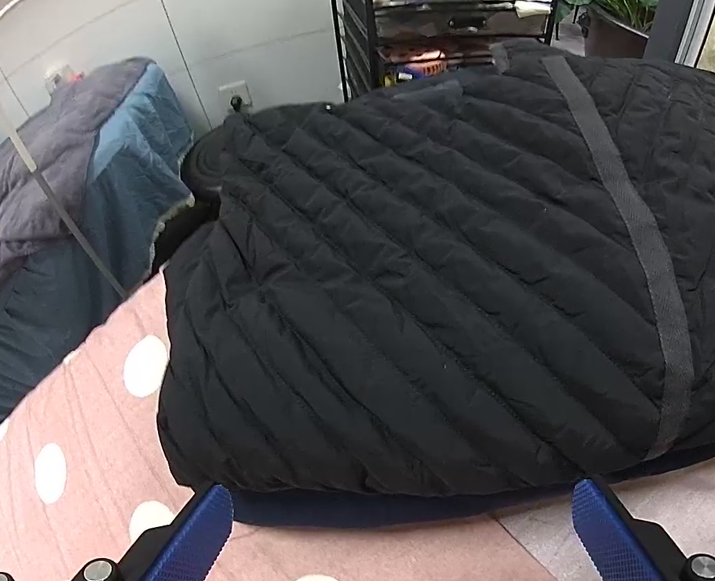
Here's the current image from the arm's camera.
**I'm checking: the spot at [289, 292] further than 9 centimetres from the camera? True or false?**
True.

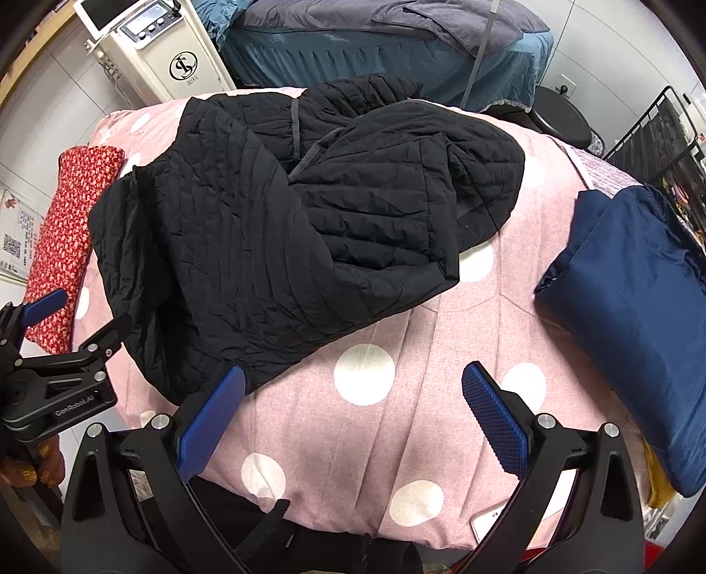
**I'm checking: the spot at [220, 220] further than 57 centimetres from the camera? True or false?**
False.

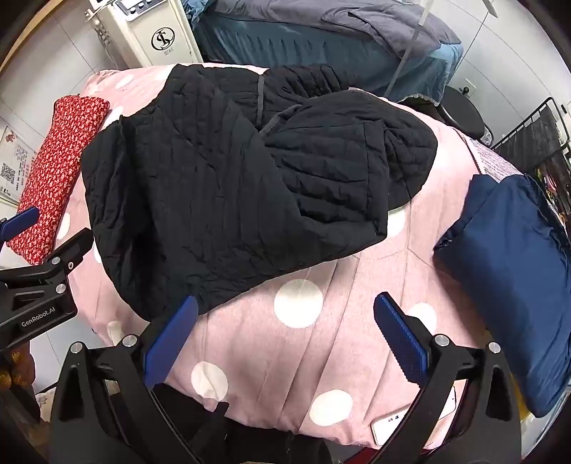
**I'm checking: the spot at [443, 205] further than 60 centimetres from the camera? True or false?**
False.

